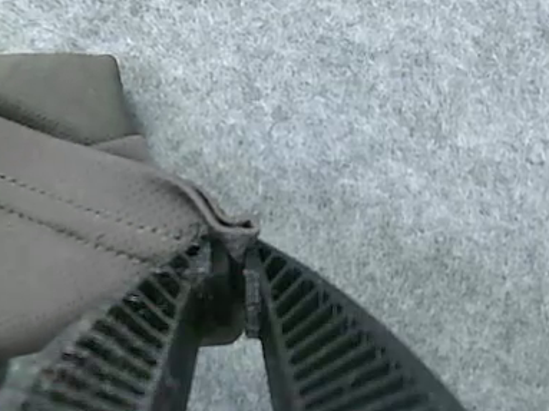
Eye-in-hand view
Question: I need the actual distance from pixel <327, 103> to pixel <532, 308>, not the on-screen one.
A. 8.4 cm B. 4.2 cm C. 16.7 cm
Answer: A

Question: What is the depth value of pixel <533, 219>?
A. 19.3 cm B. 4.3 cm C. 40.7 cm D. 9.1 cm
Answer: A

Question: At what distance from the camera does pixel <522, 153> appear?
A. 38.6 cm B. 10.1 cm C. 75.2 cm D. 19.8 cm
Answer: D

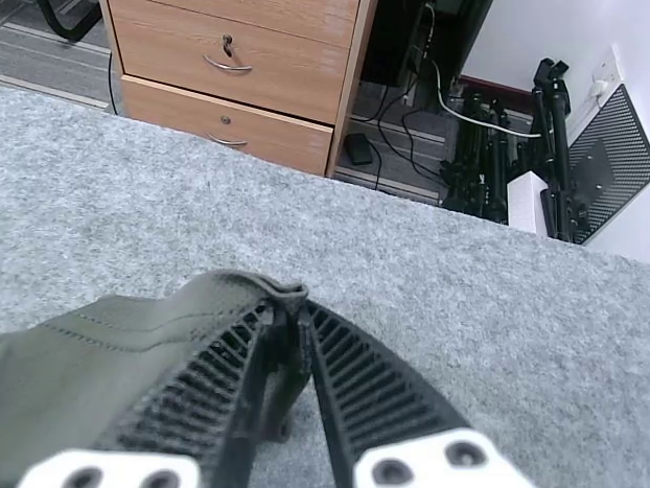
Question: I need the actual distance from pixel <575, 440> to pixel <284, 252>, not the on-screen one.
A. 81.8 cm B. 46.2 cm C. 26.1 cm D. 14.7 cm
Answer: D

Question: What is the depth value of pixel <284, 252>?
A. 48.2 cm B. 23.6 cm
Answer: B

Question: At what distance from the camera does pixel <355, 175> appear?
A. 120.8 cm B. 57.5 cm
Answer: A

